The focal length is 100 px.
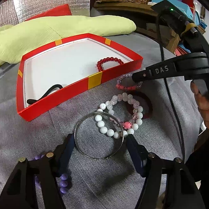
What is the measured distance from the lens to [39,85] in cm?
17.1

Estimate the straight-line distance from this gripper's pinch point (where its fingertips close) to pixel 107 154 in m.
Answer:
0.028

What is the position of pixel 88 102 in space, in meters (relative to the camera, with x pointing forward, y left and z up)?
(0.154, 0.025, 0.004)

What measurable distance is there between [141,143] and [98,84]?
0.395ft

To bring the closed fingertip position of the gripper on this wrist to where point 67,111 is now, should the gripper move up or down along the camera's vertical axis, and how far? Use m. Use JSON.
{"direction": "up", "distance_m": 0.032}

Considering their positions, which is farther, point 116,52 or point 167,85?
point 116,52

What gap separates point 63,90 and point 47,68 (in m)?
0.126

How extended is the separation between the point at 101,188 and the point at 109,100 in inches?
5.12

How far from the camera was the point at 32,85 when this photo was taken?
6.75 inches

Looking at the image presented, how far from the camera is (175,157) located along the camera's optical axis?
11.0 centimetres

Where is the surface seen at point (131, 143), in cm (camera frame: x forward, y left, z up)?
(9.6, -2.9, -4.1)

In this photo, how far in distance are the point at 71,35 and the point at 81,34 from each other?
47 mm

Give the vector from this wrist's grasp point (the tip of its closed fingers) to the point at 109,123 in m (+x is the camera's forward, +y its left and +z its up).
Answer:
(0.006, -0.014, 0.016)

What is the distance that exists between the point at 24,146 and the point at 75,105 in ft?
0.356

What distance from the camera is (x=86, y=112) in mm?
143

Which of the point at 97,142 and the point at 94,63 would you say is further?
the point at 94,63

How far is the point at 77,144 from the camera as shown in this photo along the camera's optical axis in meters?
0.116

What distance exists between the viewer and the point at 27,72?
0.666 ft

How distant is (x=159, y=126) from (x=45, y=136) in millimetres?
174

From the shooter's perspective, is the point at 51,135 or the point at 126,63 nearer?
the point at 51,135

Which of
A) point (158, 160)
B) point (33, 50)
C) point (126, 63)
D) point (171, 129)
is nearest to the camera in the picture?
point (158, 160)

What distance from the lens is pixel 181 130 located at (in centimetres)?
13.5

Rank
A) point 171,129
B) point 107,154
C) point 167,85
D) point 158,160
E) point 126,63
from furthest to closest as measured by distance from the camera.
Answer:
point 167,85
point 126,63
point 171,129
point 107,154
point 158,160

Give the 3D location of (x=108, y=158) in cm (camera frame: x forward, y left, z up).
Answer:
(10.9, -0.6, -6.7)

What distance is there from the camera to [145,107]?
0.508ft

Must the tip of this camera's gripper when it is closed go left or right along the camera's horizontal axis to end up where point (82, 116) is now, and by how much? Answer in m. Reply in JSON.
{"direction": "left", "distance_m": 0.026}

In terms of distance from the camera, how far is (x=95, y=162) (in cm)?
10.6
